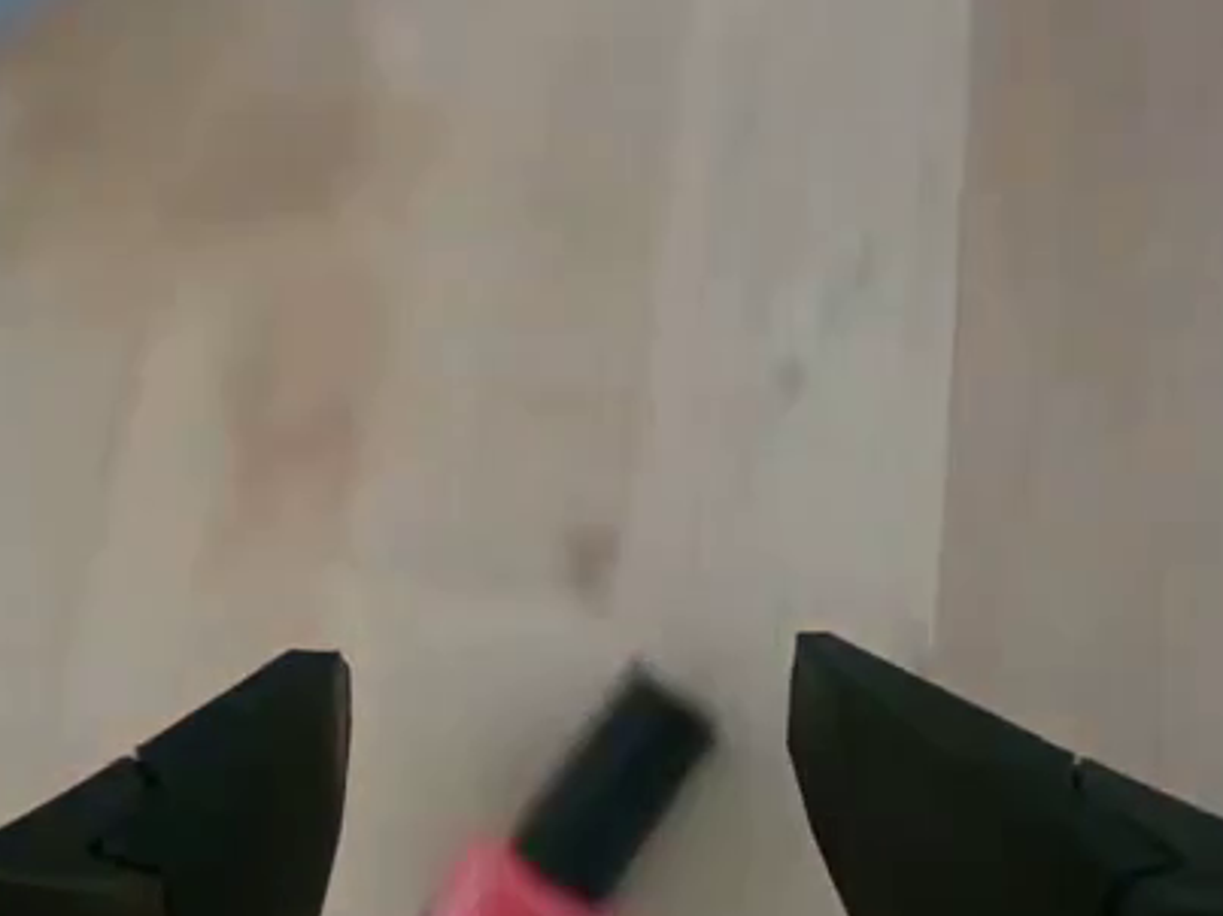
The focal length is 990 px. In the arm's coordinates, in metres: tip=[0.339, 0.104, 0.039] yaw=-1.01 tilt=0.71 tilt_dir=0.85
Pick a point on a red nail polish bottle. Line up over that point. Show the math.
Red nail polish bottle: pixel (544, 856)
Spot straight below the gripper: (606, 704)
Gap right in the image: about -0.008 m
Gap up in the image: about -0.021 m
Image right, in the arm's axes = (cos(yaw), sin(yaw)) = (cos(-1.01), sin(-1.01)) = (0.532, -0.847)
Image up, in the arm's axes = (-sin(yaw), cos(yaw)) = (0.847, 0.532)
Move = gap right * image right + gap up * image up = -0.008 * (0.532, -0.847) + (-0.021) * (0.847, 0.532) = (-0.022, -0.004) m
New position = tip + move = (0.339, 0.104) + (-0.022, -0.004) = (0.317, 0.100) m
Distance to move = sqrt((-0.022)^2 + (-0.004)^2) = 0.022 m
Lined up before moving (within 0.02 m)? 0.022 >= 0.02, so no
